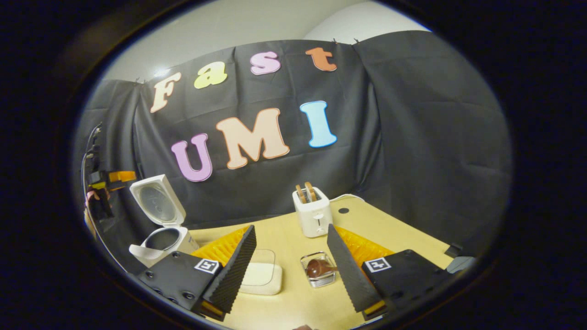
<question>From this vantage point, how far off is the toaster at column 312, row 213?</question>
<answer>51 centimeters.</answer>
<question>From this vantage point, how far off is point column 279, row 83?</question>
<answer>76 centimeters.</answer>
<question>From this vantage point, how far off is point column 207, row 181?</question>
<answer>76 centimeters.</answer>
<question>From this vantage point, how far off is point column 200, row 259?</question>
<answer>6 centimeters.</answer>
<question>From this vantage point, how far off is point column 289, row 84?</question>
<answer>77 centimeters.</answer>
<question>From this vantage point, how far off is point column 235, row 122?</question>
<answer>74 centimeters.</answer>
